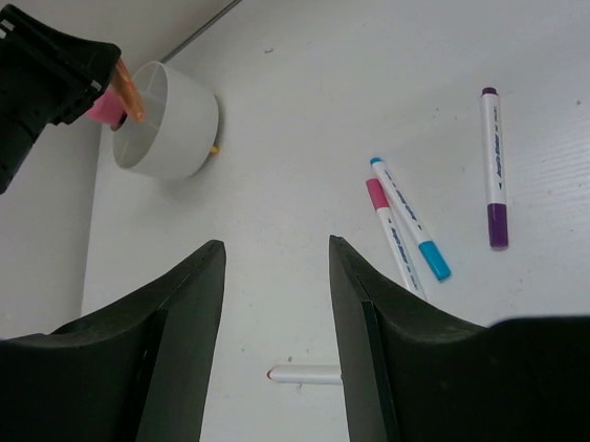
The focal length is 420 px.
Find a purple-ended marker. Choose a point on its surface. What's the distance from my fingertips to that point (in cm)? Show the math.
Where the fingertips would meet: at (276, 247), depth ≈ 14.9 cm
Purple-ended marker: at (495, 180), depth ≈ 30.3 cm
Ahead = object depth − fingertip depth = 30.3 − 14.9 = 15.4 cm
Right of the fingertips ≈ 15.5 cm
Down from the fingertips ≈ -2.9 cm
Straight-line distance = √(ahead² + right² + down²) = √(15.4² + 15.5² + (-2.9)²) = 22.0 cm
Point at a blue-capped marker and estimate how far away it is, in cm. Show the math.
Position in the image: (397, 198)
Edges: (372, 158), (446, 277)
Size in the image = √((446 − 372)² + (277 − 158)²) = 140 px
Actual size ≈ 12.4 cm
Depth = focal length × actual size / size in the image = 420 × 12.4 / 140 = 37.2 cm
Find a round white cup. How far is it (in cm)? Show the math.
Position in the image: (167, 148)
Edges: (150, 175), (185, 76)
Size in the image = √((185 − 150)² + (175 − 76)²) = 105 px
Actual size ≈ 13.6 cm
Depth = focal length × actual size / size in the image = 420 × 13.6 / 105 = 54.4 cm
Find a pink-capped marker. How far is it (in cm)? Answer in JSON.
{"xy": [399, 250], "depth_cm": 34.5}
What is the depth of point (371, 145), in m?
0.394
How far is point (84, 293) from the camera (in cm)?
77.7
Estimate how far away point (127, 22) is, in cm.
68.9
